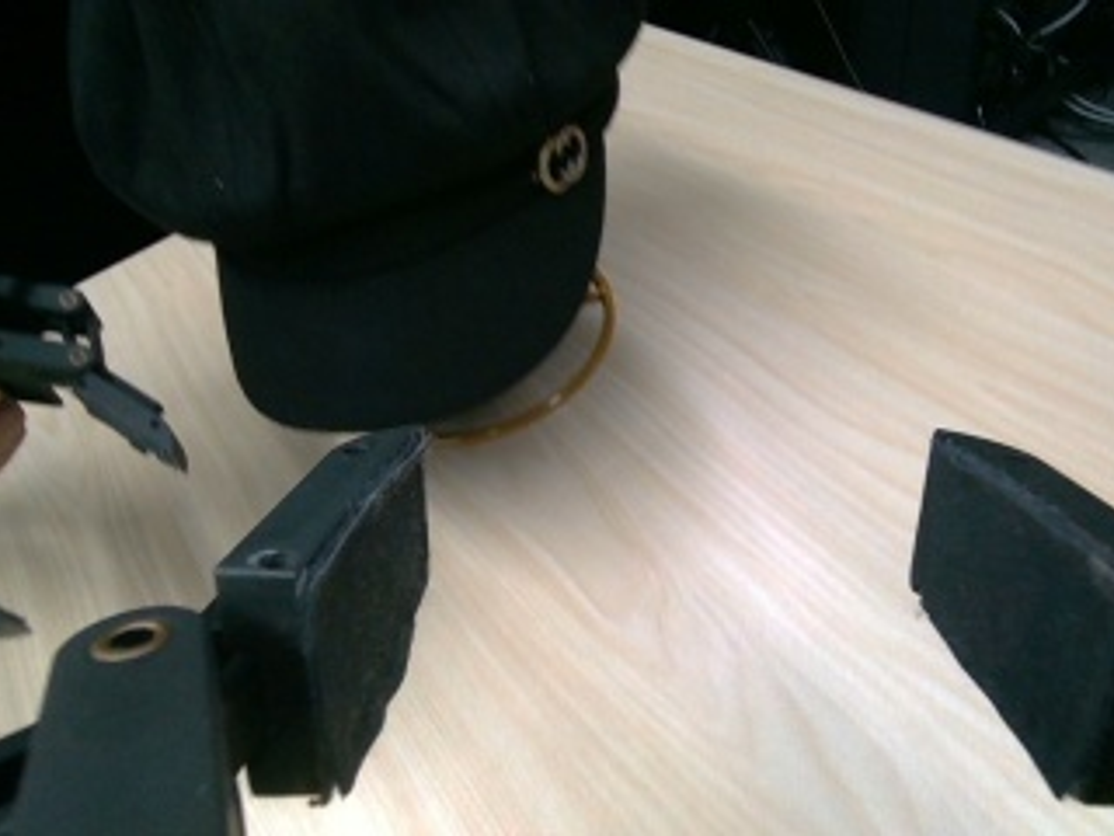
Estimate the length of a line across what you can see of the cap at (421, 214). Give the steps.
Actual span ~ 15.8 cm
Edges: (144, 214), (600, 214)
Span in pixels = 600 - 144 = 456 px
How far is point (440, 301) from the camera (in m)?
0.262
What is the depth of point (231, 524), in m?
0.363
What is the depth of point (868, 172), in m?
0.454
